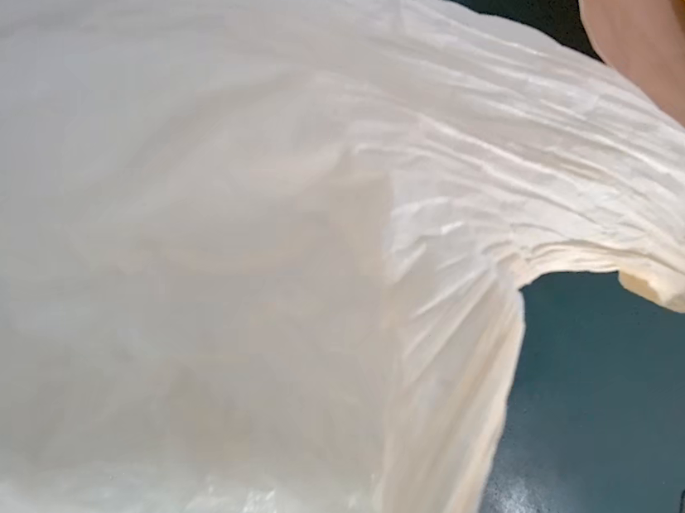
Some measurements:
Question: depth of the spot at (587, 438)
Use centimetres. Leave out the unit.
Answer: 31.7

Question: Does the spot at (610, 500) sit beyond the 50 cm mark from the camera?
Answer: Nope.

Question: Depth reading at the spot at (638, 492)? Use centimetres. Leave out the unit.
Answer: 32.2

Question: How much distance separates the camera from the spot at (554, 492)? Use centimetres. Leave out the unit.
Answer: 31.2

